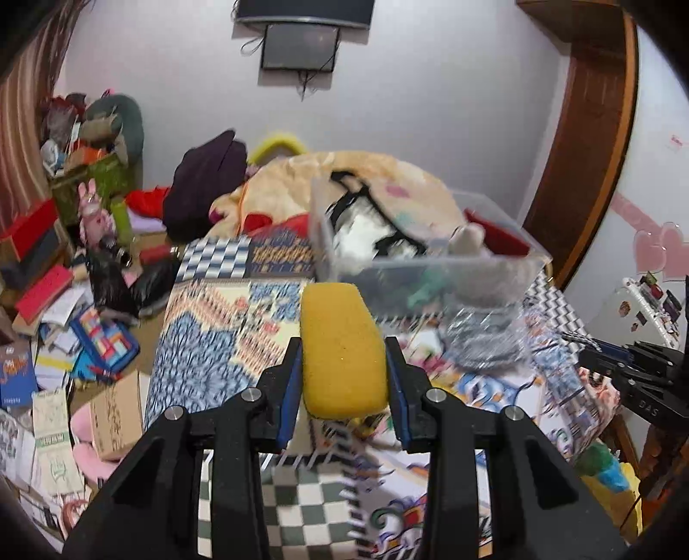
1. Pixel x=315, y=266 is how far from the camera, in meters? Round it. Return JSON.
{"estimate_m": 0.29}
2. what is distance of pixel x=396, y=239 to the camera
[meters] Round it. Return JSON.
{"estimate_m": 0.28}
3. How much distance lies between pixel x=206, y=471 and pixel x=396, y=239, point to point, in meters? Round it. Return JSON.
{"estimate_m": 0.28}
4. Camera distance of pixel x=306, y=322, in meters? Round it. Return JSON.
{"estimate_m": 0.12}
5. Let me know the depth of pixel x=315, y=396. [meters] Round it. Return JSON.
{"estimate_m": 0.09}
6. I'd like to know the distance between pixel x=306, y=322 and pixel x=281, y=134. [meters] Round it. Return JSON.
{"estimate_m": 1.55}
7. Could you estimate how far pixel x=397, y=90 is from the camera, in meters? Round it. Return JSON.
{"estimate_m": 1.29}
